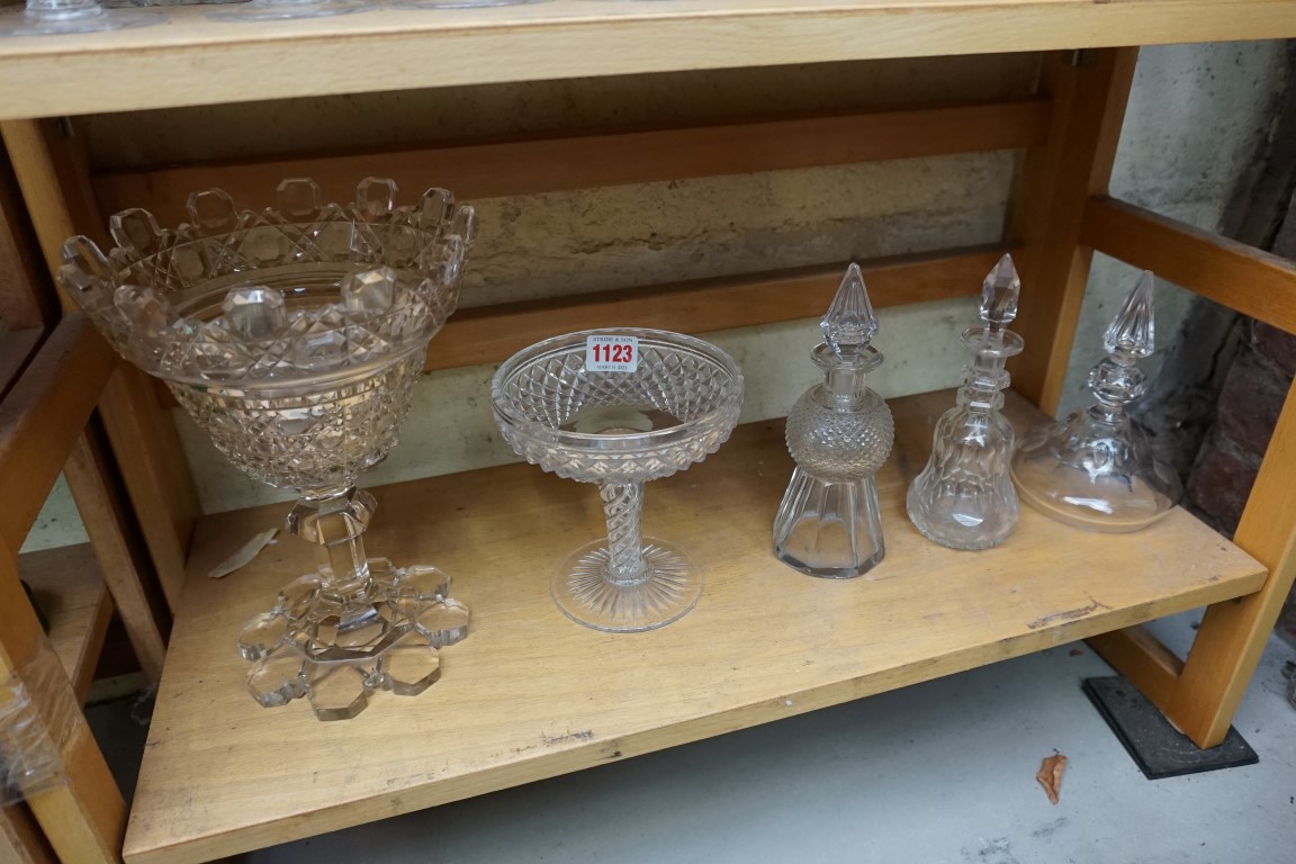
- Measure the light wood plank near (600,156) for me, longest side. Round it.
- 85 cm.
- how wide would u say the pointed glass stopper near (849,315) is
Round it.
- 4 cm.
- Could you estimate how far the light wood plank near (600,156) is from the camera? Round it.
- 103 cm.
